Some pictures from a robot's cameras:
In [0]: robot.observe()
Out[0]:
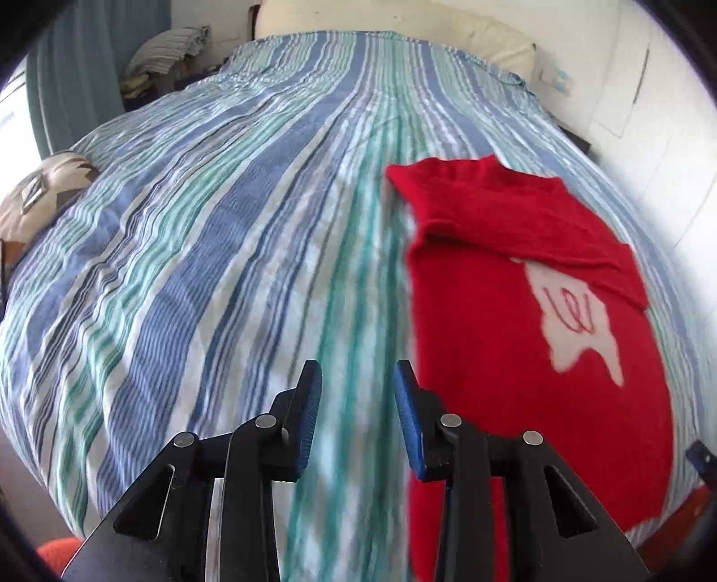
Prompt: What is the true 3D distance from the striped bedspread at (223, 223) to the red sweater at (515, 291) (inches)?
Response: 11.1 in

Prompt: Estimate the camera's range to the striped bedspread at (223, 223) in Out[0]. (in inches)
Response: 9.6 in

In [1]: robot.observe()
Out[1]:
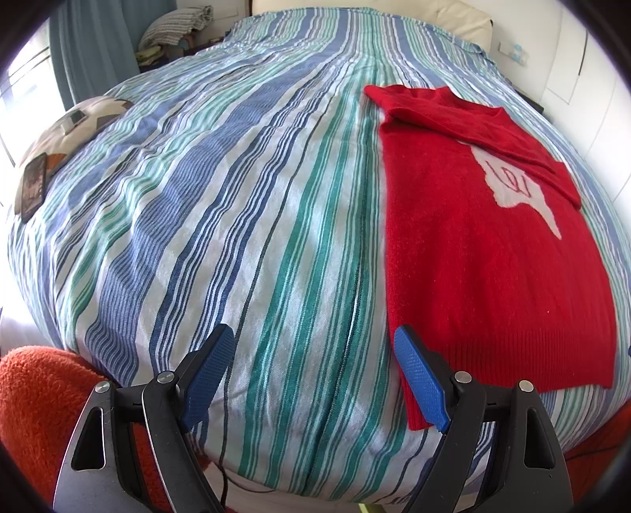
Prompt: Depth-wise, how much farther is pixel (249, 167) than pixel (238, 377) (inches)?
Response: 3.1 in

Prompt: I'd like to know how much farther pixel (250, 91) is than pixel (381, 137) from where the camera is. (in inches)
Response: 3.2 in

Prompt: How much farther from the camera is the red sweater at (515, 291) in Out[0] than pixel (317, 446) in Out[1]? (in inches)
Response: 4.2 in

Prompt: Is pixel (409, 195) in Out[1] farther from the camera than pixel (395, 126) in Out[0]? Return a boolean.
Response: false

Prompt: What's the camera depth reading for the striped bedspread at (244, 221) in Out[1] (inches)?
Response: 6.6 in

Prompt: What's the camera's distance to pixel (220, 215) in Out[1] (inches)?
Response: 6.7 in

